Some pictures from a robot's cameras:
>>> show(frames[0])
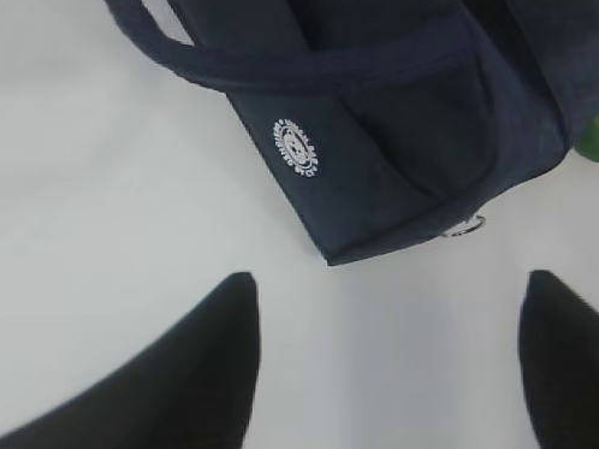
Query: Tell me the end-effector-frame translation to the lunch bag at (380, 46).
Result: 0.3 cm left; 4.1 cm up; 9.4 cm forward
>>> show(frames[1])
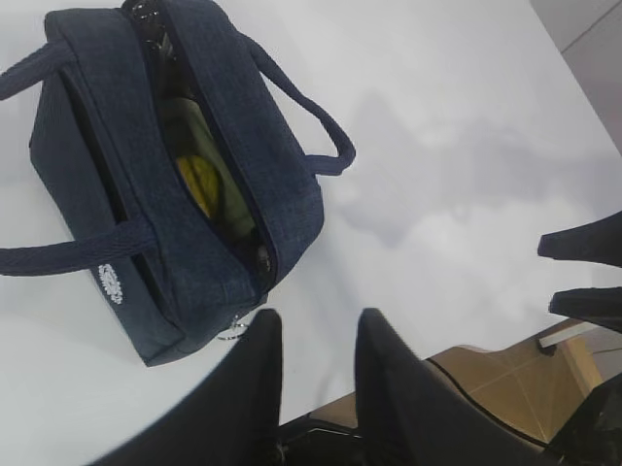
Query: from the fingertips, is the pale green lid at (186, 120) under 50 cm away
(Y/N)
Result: Y
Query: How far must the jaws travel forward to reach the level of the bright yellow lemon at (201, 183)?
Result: 24.5 cm
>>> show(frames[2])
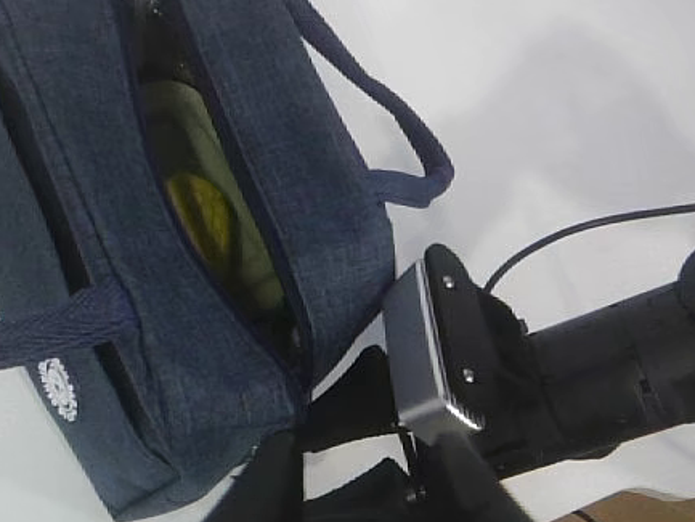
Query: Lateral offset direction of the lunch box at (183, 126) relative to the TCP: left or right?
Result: left
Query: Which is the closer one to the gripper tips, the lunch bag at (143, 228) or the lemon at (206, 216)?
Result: the lunch bag
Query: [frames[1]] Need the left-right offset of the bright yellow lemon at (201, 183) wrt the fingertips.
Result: 8.7 cm left
